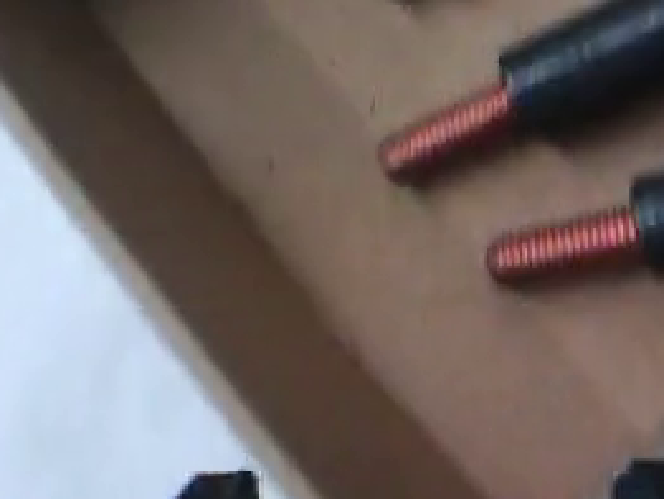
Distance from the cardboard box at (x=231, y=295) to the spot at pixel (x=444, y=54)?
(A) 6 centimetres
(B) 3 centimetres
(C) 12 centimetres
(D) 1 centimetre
(A)
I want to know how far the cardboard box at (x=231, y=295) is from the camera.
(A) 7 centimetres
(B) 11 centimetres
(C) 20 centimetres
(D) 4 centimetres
(C)
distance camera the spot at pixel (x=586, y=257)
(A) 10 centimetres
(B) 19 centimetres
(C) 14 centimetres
(B)
